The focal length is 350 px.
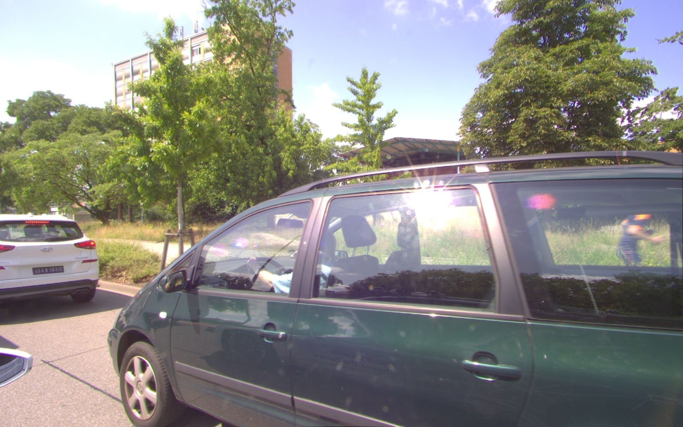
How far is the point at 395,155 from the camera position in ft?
164

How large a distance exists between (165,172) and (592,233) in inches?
328

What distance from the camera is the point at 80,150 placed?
92.4ft

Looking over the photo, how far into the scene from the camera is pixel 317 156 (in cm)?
1895

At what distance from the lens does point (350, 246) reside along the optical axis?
2.07m

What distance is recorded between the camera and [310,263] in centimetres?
363

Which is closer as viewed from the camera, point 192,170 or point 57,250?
point 57,250

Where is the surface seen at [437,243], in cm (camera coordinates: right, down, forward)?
(44, 11, 161)

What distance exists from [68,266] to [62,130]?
2358 inches

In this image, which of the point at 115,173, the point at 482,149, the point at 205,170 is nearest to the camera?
the point at 482,149

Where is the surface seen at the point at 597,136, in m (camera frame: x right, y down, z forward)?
(9.23, -2.89, 12.65)

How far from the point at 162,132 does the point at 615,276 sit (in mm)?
8156

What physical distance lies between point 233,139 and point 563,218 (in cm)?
863

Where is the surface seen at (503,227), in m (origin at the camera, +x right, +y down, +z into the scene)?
(0.62, 0.03, 1.34)

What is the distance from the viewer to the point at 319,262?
12.3 ft

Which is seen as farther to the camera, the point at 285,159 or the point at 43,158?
the point at 43,158

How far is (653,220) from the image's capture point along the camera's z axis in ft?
4.34

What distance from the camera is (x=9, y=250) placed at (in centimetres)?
536

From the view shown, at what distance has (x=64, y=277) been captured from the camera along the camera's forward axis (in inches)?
231

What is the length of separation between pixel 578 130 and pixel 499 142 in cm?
356

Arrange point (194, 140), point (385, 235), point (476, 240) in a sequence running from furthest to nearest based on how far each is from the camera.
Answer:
point (194, 140), point (385, 235), point (476, 240)

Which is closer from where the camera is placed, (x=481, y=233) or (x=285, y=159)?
(x=481, y=233)

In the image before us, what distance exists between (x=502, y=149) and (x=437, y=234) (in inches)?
566
